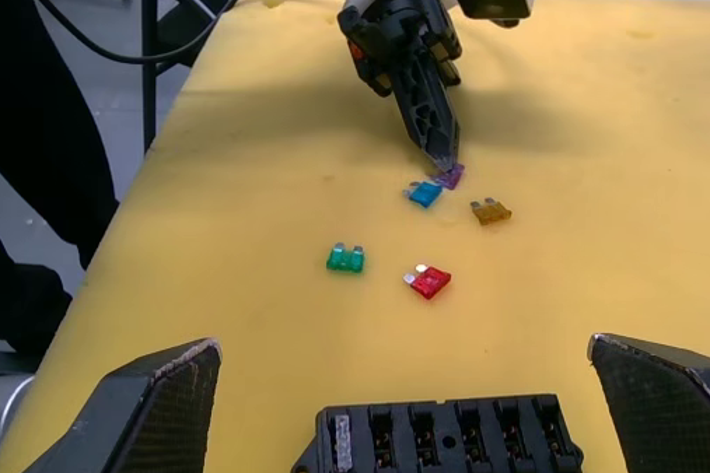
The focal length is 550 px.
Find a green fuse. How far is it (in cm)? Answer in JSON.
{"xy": [343, 260], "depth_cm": 27.2}
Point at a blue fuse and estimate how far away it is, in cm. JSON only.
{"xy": [423, 193], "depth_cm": 30.6}
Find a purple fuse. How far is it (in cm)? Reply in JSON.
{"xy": [448, 179], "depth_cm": 31.8}
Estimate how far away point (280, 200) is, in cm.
30.3
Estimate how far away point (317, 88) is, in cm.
37.2
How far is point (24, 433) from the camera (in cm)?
21.2
